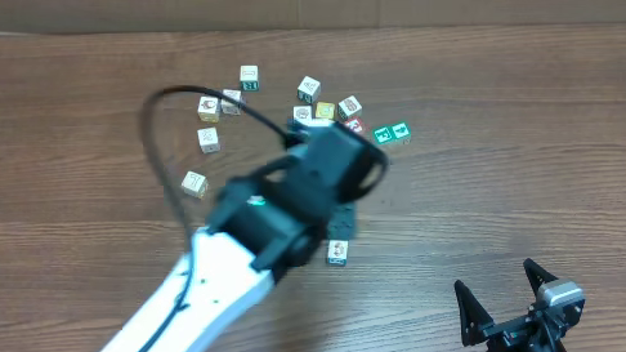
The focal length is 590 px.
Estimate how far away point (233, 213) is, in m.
0.448
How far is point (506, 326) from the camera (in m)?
0.680
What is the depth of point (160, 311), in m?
0.420
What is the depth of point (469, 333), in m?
0.722
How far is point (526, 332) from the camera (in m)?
0.679
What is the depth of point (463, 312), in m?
0.735
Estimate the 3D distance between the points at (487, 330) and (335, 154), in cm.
31.1
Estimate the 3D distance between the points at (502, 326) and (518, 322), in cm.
2.0
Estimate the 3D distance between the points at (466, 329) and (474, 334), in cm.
4.3
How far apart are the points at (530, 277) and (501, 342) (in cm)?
12.8
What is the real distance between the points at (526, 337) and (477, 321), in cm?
5.7
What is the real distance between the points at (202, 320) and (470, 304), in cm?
38.7
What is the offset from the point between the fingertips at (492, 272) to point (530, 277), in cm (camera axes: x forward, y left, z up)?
1.1, -5.2, -0.7
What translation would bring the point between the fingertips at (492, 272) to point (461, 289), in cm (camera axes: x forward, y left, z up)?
-2.3, 4.5, -1.9
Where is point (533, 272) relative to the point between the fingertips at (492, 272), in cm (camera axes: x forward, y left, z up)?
0.7, -5.5, -0.1
